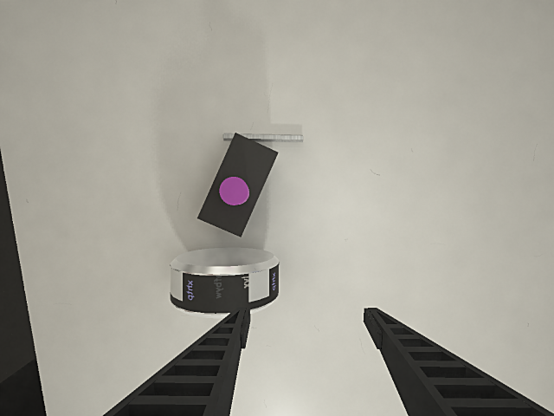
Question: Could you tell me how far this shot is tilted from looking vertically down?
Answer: 5°.

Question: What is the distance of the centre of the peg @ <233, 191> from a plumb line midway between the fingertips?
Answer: 7 cm.

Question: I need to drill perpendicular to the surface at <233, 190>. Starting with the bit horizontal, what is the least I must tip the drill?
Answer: 90°.

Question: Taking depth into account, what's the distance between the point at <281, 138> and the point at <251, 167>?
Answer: 7 cm.

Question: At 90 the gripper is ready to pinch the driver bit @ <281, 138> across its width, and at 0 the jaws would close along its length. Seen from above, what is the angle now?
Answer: 0°.

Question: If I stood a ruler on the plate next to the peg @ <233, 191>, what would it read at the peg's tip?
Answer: 4 cm.

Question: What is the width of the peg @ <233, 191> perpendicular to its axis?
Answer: 2 cm.

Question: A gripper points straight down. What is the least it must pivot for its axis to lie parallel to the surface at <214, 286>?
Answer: 85°.

